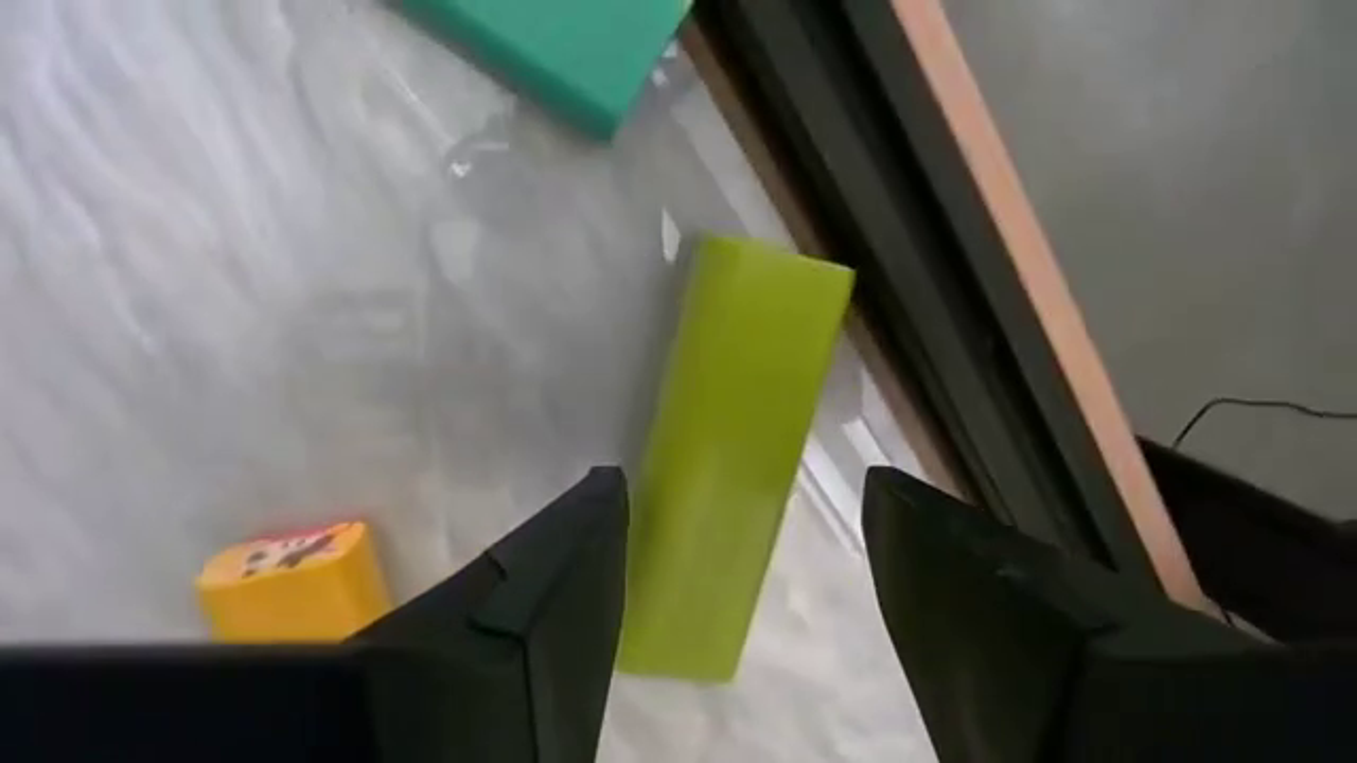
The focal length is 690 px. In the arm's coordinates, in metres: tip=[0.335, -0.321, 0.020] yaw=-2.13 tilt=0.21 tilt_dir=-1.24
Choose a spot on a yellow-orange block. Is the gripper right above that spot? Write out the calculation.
Yellow-orange block: pixel (287, 577)
Spot straight below the gripper: (745, 499)
Error right in the image ≈ -0.072 m
Error up in the image ≈ -0.012 m
Image right, in the arm's axes = (cos(yaw), sin(yaw)) = (cos(-2.13), sin(-2.13)) = (-0.531, -0.848)
Image up, in the arm's axes = (-sin(yaw), cos(yaw)) = (0.848, -0.531)
Move = error right * image right + error up * image up = -0.072 * (-0.531, -0.848) + (-0.012) * (0.848, -0.531) = (0.028, 0.067) m
New position = tip + move = (0.335, -0.321) + (0.028, 0.067) = (0.363, -0.254) m
Distance to move = sqrt(0.028^2 + 0.067^2) = 0.073 m
Lined up (within 0.02 m)? 0.073 >= 0.02, so no
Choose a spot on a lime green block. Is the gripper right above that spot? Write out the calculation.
Lime green block: pixel (743, 448)
Spot straight below the gripper: (745, 499)
Error right in the image ≈ -0.001 m
Error up in the image ≈ 0.009 m
Image right, in the arm's axes = (cos(yaw), sin(yaw)) = (cos(-2.13), sin(-2.13)) = (-0.531, -0.848)
Image up, in the arm's axes = (-sin(yaw), cos(yaw)) = (0.848, -0.531)
Move = error right * image right + error up * image up = -0.001 * (-0.531, -0.848) + 0.009 * (0.848, -0.531) = (0.008, -0.004) m
New position = tip + move = (0.335, -0.321) + (0.008, -0.004) = (0.343, -0.325) m
Distance to move = sqrt(0.008^2 + (-0.004)^2) = 0.009 m
Lined up (within 0.02 m)? 0.009 < 0.02, so yes
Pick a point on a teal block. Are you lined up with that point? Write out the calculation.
Teal block: pixel (554, 45)
Spot straight below the gripper: (745, 499)
Error right in the image ≈ -0.027 m
Error up in the image ≈ 0.067 m
Image right, in the arm's axes = (cos(yaw), sin(yaw)) = (cos(-2.13), sin(-2.13)) = (-0.531, -0.848)
Image up, in the arm's axes = (-sin(yaw), cos(yaw)) = (0.848, -0.531)
Move = error right * image right + error up * image up = -0.027 * (-0.531, -0.848) + 0.067 * (0.848, -0.531) = (0.071, -0.013) m
New position = tip + move = (0.335, -0.321) + (0.071, -0.013) = (0.406, -0.334) m
Distance to move = sqrt(0.071^2 + (-0.013)^2) = 0.072 m
Lined up (within 0.02 m)? 0.072 >= 0.02, so no
